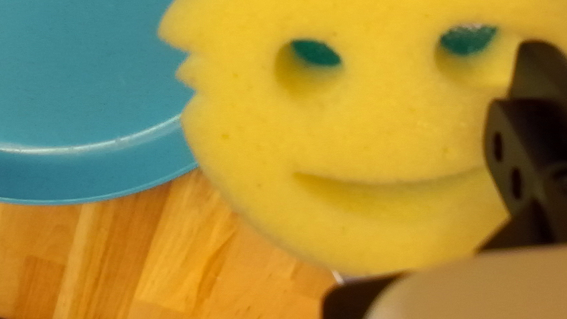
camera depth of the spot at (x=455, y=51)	0.160 metres.
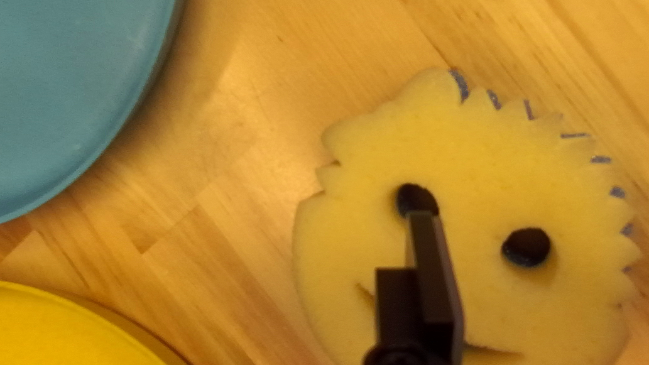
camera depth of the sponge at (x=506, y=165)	0.187 metres.
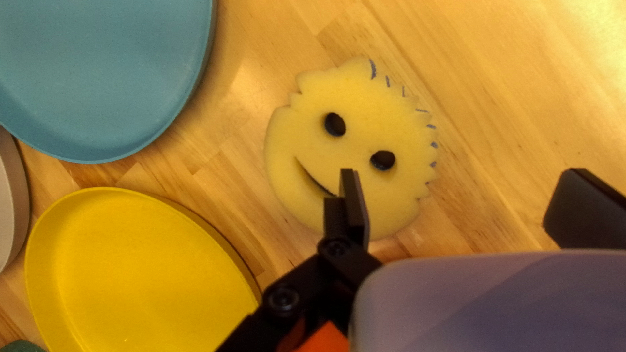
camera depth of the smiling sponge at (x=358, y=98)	0.199 metres.
